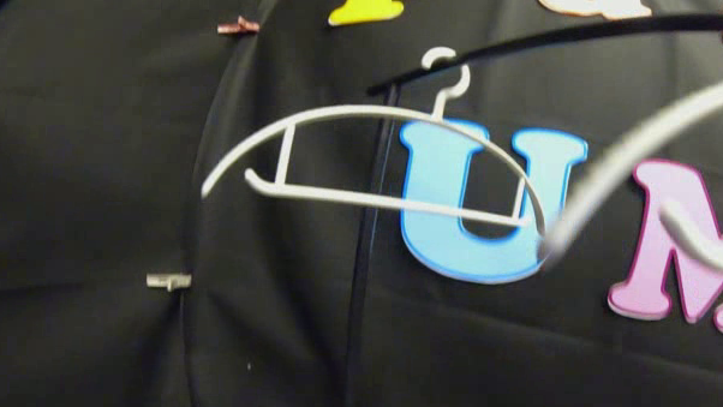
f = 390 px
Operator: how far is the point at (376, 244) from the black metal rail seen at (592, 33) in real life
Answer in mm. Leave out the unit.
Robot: 557
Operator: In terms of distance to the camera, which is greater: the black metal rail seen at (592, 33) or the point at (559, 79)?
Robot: point at (559, 79)
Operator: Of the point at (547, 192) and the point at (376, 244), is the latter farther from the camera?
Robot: Yes
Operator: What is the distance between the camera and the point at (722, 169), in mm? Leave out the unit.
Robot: 447
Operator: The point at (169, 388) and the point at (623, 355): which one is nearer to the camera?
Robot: point at (623, 355)
